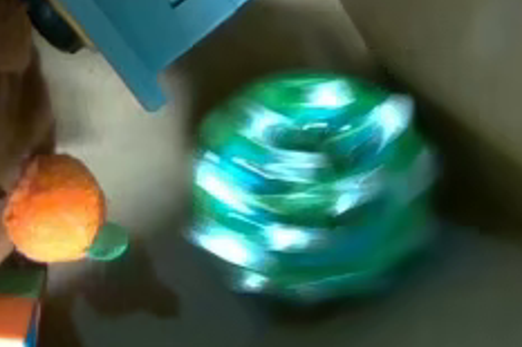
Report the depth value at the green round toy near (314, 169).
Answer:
About 179 mm from the camera.
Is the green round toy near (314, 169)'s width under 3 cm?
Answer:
No.
